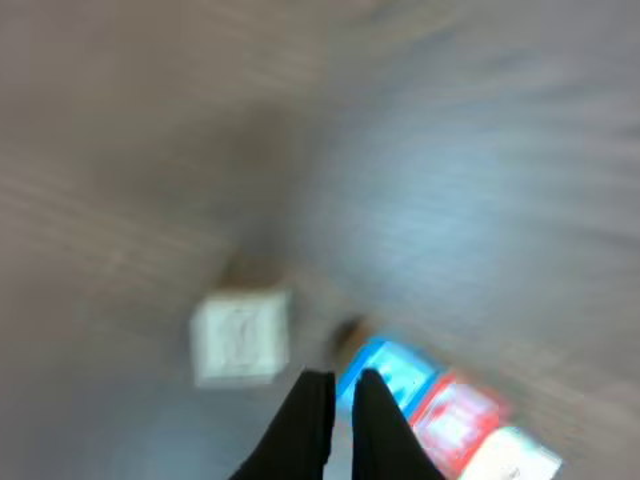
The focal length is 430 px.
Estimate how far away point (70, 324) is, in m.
0.187
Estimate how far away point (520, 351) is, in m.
0.193
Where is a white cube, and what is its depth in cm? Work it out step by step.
Pixel: (240, 338)
Opposite edges: (241, 288), (241, 387)
Span in pixels = 387 - 288 = 99 px
Real span ~ 4.4 cm
Distance from the camera = focal length * real span / span in pixels = 430 * 4.4 / 99 = 19.1 cm
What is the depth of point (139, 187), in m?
0.184
